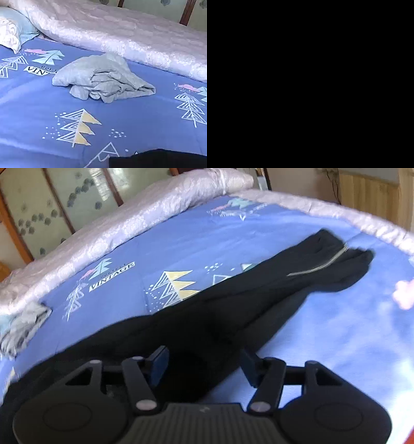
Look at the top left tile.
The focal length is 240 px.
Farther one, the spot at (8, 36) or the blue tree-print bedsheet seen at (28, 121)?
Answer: The spot at (8, 36).
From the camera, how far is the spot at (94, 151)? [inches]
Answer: Around 18.3 inches.
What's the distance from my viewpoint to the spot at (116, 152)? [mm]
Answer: Around 473 millimetres.
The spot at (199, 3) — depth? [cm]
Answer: Around 224.4 centimetres.
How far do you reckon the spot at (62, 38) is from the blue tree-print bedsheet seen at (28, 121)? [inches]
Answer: Around 24.0 inches.
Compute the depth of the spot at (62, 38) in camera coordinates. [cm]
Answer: Around 105.5 centimetres.
